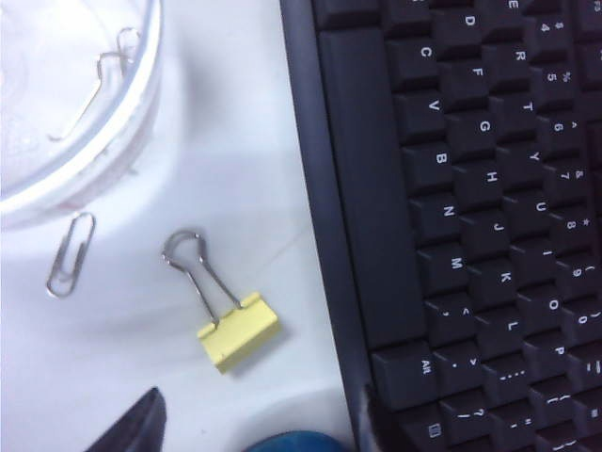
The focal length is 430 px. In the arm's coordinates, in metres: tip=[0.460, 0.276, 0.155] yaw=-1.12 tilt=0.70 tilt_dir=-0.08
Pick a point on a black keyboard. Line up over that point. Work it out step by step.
Black keyboard: pixel (450, 113)
Spot straight below the gripper: (220, 339)
Gap right in the image ≈ 0.078 m
Gap up in the image ≈ 0.081 m
Image right, in the arm's axes = (cos(yaw), sin(yaw)) = (cos(-1.12), sin(-1.12)) = (0.436, -0.900)
Image up, in the arm's axes = (-sin(yaw), cos(yaw)) = (0.900, 0.436)
Move = gap right × image right + gap up × image up = 0.078 × (0.436, -0.900) + 0.081 × (0.900, 0.436) = (0.107, -0.035) m
Goal = tip + move = (0.460, 0.276) + (0.107, -0.035) = (0.567, 0.241) m
Distance to move = √(0.107² + (-0.035)²) = 0.113 m
Lined up already (within 0.02 m)? 0.113 ≥ 0.02, so no
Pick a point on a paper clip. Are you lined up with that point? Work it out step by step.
Paper clip: pixel (59, 277)
Spot straight below the gripper: (220, 339)
Gap right in the image ≈ -0.049 m
Gap up in the image ≈ 0.020 m
Image right, in the arm's axes = (cos(yaw), sin(yaw)) = (cos(-1.12), sin(-1.12)) = (0.436, -0.900)
Image up, in the arm's axes = (-sin(yaw), cos(yaw)) = (0.900, 0.436)
Move = gap right × image right + gap up × image up = -0.049 × (0.436, -0.900) + 0.020 × (0.900, 0.436) = (-0.003, 0.053) m
Goal = tip + move = (0.460, 0.276) + (-0.003, 0.053) = (0.457, 0.329) m
Distance to move = √((-0.003)² + 0.053²) = 0.053 m
Lined up (within 0.02 m)? 0.053 ≥ 0.02, so no
